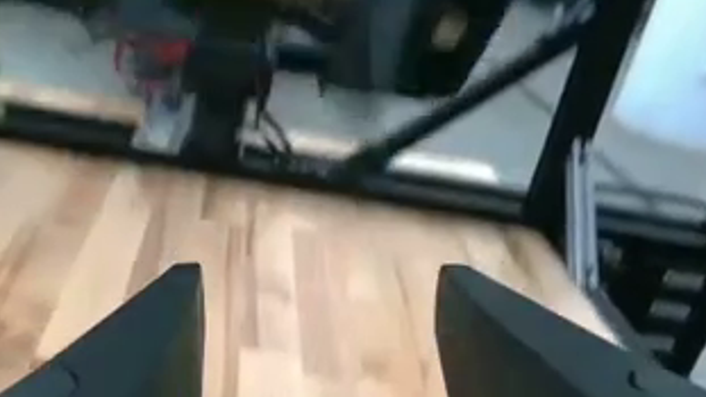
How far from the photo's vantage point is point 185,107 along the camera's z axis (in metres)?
0.74

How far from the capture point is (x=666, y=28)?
3.72 m

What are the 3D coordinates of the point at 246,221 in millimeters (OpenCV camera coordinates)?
(-103, 21, 692)

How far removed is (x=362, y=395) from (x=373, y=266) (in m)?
0.18

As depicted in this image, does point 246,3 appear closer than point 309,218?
Yes

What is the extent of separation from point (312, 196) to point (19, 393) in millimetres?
718

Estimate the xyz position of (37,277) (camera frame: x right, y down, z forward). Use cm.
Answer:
(-23.8, 6.0, 53.0)

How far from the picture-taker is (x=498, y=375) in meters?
0.09

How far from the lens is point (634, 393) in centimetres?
7.1

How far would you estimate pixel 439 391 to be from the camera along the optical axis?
0.54 meters

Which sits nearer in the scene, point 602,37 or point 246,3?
point 246,3

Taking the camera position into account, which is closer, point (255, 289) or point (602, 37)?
point (255, 289)

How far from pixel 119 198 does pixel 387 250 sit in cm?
25.8

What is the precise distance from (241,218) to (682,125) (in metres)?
3.63

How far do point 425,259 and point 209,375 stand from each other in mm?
286

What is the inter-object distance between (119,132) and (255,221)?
0.20m

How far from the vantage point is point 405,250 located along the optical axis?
28.30 inches

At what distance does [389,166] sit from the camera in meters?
0.85

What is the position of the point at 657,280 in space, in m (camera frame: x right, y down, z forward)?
(0.331, 0.089, 0.864)

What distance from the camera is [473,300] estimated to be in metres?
0.09

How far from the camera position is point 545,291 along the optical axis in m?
0.71

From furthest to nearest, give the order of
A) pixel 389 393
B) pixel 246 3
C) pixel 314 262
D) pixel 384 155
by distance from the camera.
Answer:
pixel 384 155 → pixel 314 262 → pixel 389 393 → pixel 246 3

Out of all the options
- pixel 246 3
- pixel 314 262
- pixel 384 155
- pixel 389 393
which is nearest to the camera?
pixel 246 3
